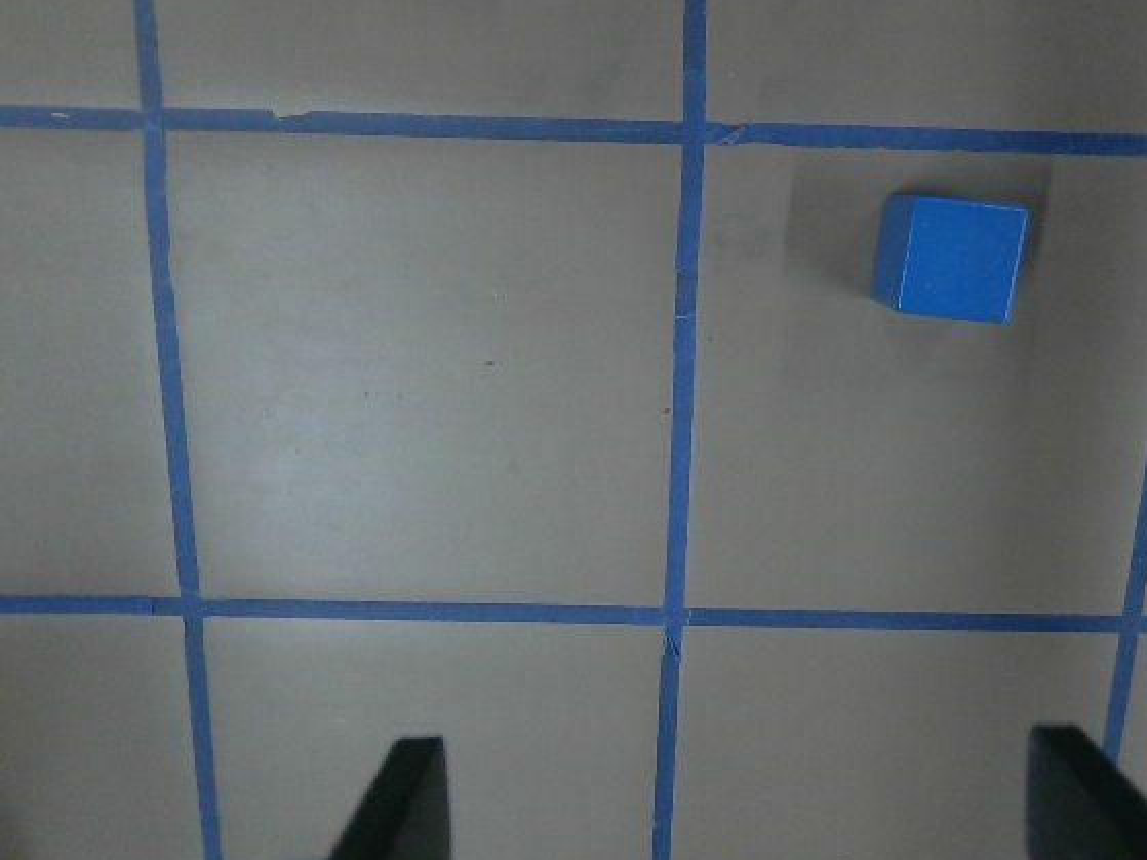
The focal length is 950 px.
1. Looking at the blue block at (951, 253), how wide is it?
~6 centimetres
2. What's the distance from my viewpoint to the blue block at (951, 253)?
~40 centimetres
